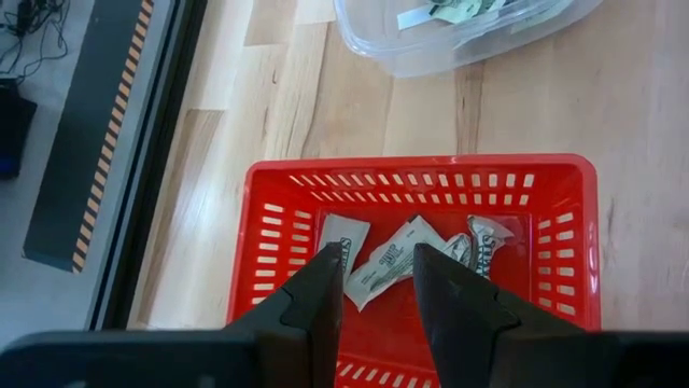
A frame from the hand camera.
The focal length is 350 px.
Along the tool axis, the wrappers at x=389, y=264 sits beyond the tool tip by 7 cm.
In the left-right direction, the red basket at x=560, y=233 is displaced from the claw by 8 cm to the right.
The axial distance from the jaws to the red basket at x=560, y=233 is 3 cm.
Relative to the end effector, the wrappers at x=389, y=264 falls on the right.
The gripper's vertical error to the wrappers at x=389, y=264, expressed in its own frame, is 4 cm down.
